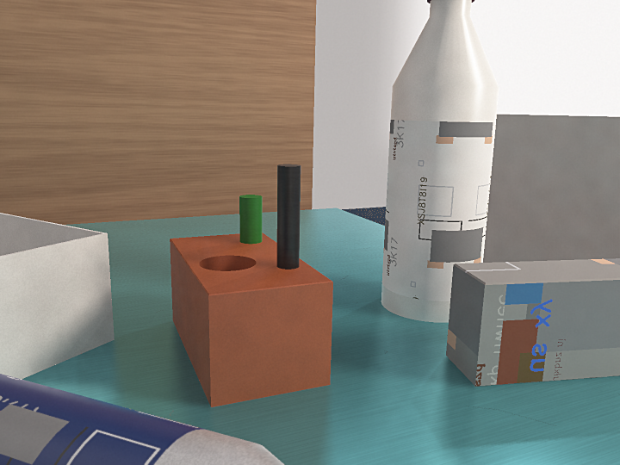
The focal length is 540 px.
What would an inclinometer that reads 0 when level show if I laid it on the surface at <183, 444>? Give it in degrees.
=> Around 2 deg
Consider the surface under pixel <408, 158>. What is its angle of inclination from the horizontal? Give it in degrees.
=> Around 90 deg
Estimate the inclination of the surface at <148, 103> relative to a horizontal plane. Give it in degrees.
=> Around 90 deg
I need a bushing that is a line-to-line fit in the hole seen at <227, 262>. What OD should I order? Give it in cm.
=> Around 3.1 centimeters
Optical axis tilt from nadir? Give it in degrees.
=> Around 77 deg
